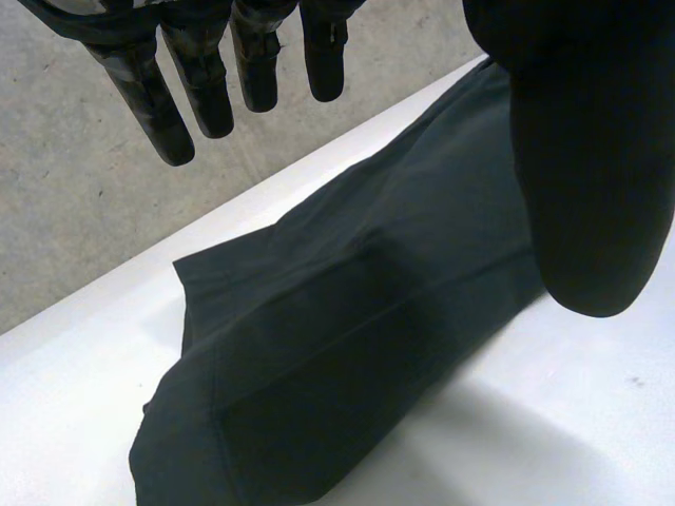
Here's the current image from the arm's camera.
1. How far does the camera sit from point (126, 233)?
23.7 in
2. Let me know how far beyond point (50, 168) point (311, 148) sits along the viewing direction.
6.7 in
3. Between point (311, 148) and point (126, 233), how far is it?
12.7 in
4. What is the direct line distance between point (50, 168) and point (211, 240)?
9.1 in
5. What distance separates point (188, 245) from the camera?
22.7 in
